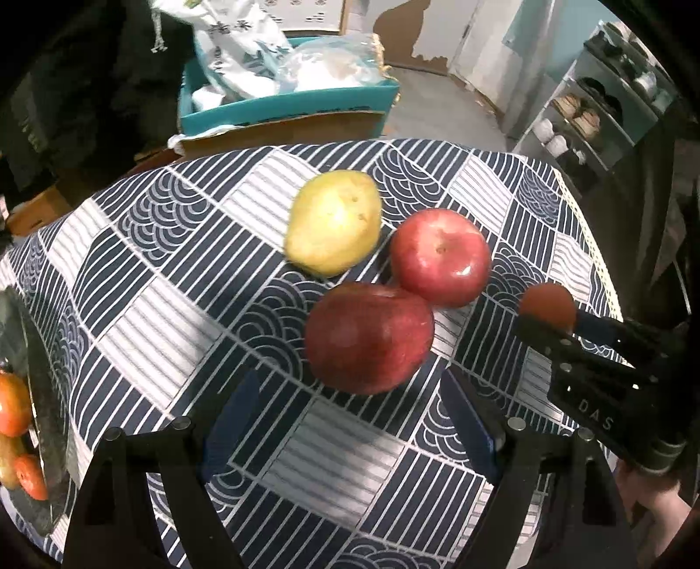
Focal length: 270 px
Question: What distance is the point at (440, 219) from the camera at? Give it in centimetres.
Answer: 16.2cm.

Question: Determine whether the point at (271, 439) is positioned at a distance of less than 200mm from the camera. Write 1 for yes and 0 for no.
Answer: 1

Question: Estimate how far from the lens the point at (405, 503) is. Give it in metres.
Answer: 0.140m.

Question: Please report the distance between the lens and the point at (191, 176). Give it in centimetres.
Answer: 18.4cm.

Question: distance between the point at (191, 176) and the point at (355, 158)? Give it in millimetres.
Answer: 144mm.

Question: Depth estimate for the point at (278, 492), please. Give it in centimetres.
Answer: 13.4cm.

